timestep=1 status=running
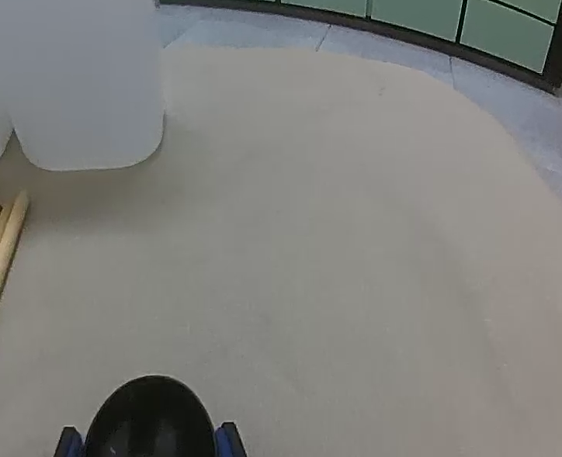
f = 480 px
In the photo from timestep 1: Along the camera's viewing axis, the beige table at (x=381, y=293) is 16.3 cm out.
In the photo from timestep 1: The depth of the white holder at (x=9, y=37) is 14.8 cm.
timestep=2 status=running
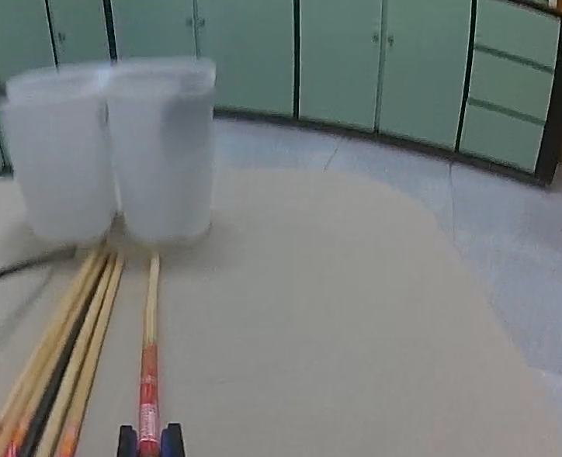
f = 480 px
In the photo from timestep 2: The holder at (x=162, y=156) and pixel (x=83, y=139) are 5.4 cm apart.
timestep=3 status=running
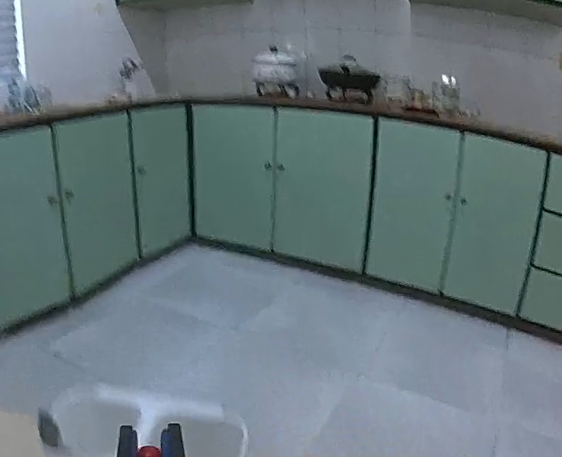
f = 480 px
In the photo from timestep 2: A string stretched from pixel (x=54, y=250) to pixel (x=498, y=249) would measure 140.8 cm.
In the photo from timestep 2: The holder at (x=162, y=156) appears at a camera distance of 30.6 cm.
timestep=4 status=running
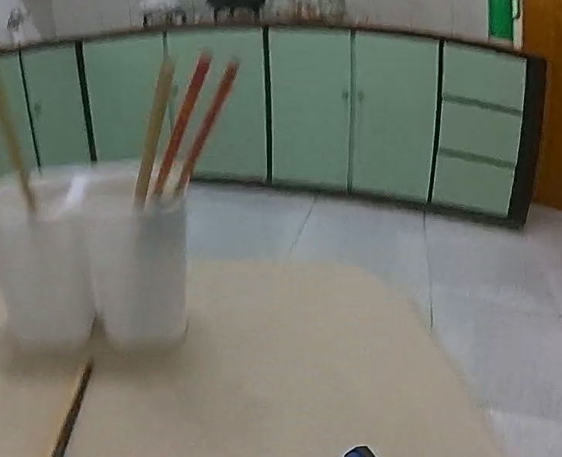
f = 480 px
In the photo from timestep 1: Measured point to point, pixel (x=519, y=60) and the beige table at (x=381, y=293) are 195.1 cm apart.
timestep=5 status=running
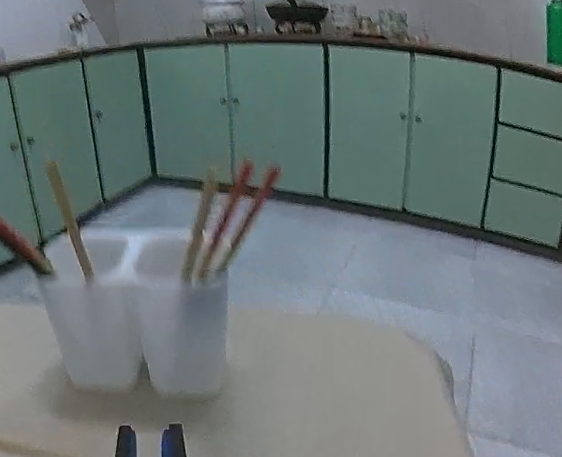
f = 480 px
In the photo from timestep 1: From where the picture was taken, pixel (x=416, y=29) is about 176.8 cm away.
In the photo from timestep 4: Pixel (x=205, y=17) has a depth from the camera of 248.6 cm.
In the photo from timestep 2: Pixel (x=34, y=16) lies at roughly 163.0 cm from the camera.
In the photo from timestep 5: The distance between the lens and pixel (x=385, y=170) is 207.5 cm.
